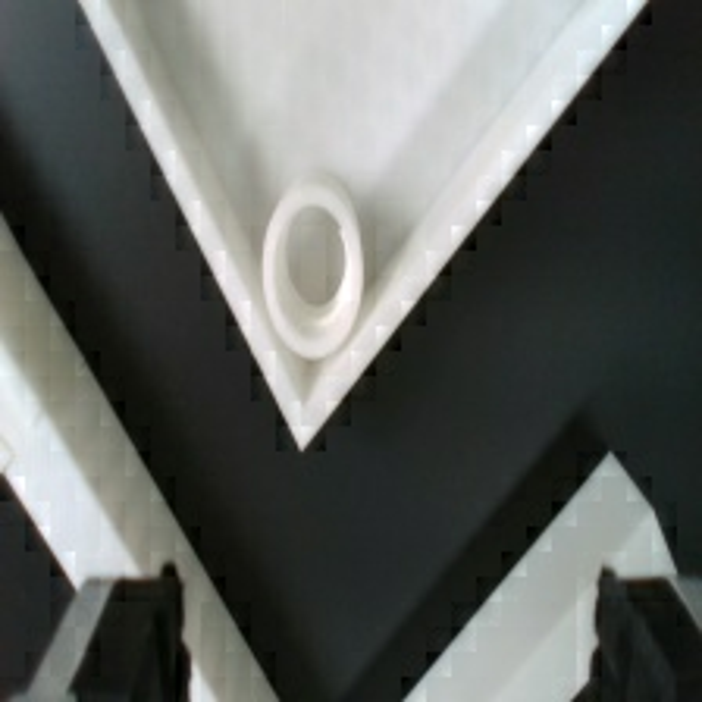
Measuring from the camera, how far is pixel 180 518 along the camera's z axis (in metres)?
0.198

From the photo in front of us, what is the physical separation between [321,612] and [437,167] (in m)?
0.113

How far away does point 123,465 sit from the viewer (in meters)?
0.180

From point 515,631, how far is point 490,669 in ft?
0.041

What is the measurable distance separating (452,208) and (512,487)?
7.9 centimetres

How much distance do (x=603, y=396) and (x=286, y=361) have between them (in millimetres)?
127

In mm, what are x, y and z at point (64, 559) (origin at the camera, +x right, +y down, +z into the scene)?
(-101, 42, 171)

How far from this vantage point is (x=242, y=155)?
17.5 centimetres

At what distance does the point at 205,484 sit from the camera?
196mm

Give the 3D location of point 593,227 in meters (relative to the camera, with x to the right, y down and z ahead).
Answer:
(0.090, -0.025, 0.189)

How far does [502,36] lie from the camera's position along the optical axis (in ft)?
0.564

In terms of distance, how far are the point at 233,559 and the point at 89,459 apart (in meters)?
0.060

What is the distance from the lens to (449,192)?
6.89 inches

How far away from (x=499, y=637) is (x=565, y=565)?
0.029 metres

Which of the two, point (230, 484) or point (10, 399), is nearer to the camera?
point (10, 399)

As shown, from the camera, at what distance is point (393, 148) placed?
0.177m

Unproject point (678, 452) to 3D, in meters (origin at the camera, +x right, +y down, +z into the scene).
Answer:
(0.134, 0.025, 0.206)

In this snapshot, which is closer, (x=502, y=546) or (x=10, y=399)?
(x=10, y=399)

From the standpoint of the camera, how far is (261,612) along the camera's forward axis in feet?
0.680

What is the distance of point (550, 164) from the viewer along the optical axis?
18.3 cm
